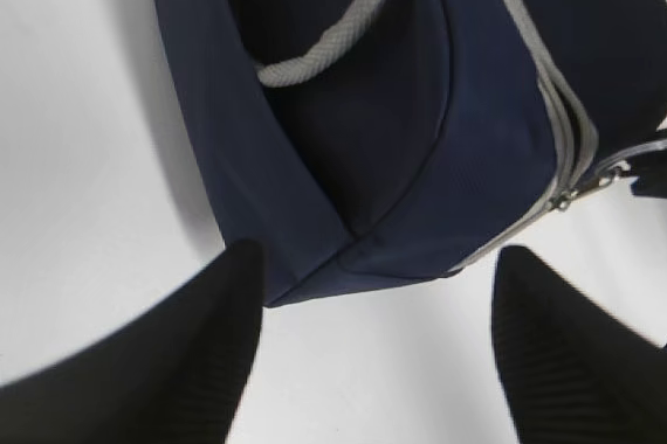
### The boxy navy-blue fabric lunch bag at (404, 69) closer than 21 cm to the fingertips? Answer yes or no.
yes

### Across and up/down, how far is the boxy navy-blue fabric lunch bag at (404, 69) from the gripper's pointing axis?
0.7 cm to the right; 3.0 cm up

